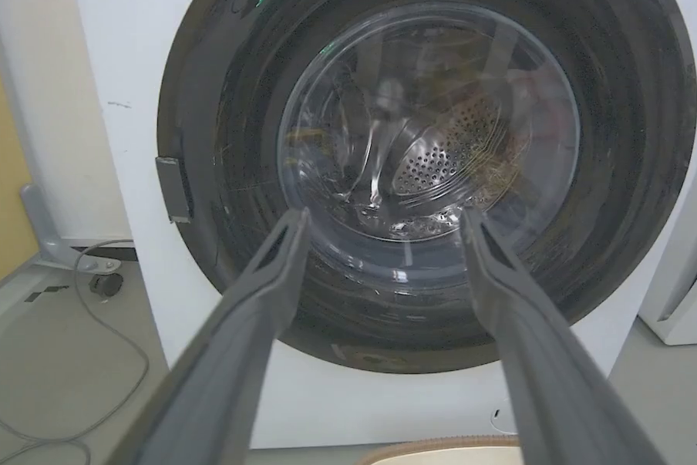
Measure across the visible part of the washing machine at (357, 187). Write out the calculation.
Real span ≈ 55.0 cm
Endpoints: (121, 187), (686, 187)
Apparent span = 686 − 121 = 565 px
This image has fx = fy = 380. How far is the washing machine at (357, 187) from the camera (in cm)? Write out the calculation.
Depth = focal length × real span / apparent span = 380 × 55.0 / 565 = 37.0 cm
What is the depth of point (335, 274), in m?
0.421
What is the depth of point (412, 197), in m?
0.447
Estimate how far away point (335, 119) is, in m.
0.380
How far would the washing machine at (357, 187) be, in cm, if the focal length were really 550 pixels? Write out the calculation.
Depth = focal length × real span / apparent span = 550 × 55.0 / 565 = 53.5 cm
